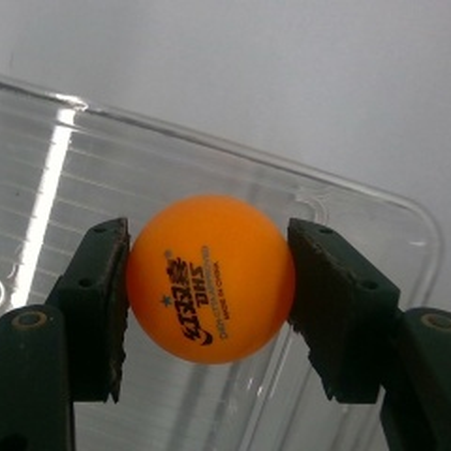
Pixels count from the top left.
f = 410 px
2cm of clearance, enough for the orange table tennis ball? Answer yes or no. No.
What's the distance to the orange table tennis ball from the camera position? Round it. Approximately 8cm.
